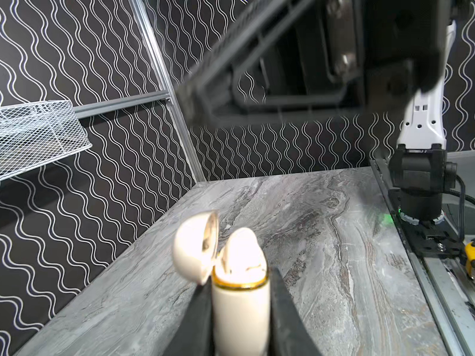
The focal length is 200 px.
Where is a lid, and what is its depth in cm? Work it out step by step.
Position in the image: (194, 250)
Edge pixels: (173, 244), (216, 248)
Size in the image = sqrt((216 - 173)**2 + (248 - 244)**2) = 43 px
Actual size ~ 1.8 cm
Distance = focal length * actual size / size in the image = 200 * 1.8 / 43 = 8.4 cm
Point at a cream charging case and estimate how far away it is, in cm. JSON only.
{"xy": [238, 270], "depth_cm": 7.1}
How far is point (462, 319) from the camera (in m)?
0.258
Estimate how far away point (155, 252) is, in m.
0.563
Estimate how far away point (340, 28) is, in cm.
8.3
